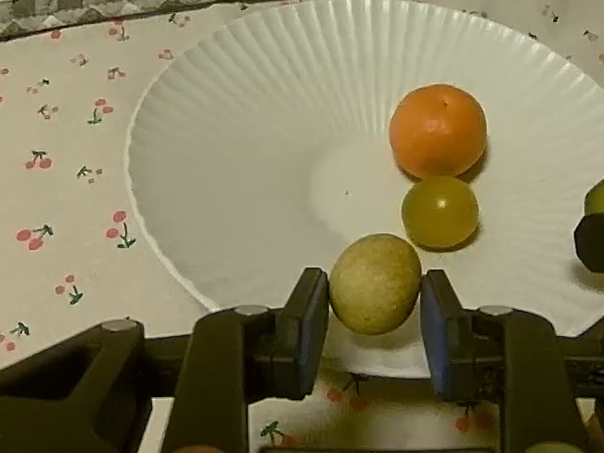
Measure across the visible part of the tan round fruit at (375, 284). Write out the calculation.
Real size ≈ 2.6 cm
Endpoints: (375, 235), (375, 336)
Size in pixels = 336 - 235 = 101 px
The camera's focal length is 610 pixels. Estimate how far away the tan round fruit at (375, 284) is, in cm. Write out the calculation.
Depth = focal length · real size / size in pixels = 610 · 2.6 / 101 = 15.7 cm
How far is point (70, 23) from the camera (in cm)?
32.9
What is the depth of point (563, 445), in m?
0.063
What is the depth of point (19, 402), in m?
0.064
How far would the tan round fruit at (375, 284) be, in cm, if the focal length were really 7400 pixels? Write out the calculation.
Depth = focal length · real size / size in pixels = 7400 · 2.6 / 101 = 190.5 cm
